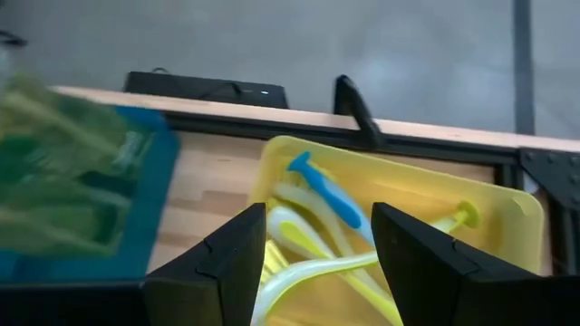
How far do you reckon the blue brush at (327, 196) is from the spot at pixel (461, 211)? Measure in centimetres. Roughly is fine.
14
Find the depth of the blue brush at (327, 196). Measure in centimetres. Roughly is fine.
29
From where this photo was taken, how far away is the spot at pixel (333, 295)? Measure in centimetres. Roughly is fine.
31
Figure out whether the spot at pixel (111, 42) or the spot at pixel (24, 234) is nearer the camera.
spot at pixel (24, 234)
The spot at pixel (461, 211): more than 60 cm from the lens or not? Answer yes or no.
no
Depth to the spot at pixel (221, 130), please. Measure in centimetres. Roughly is fine.
35
Let me know the depth of the spot at pixel (77, 252). Measure in centimetres. Roughly is fine.
29
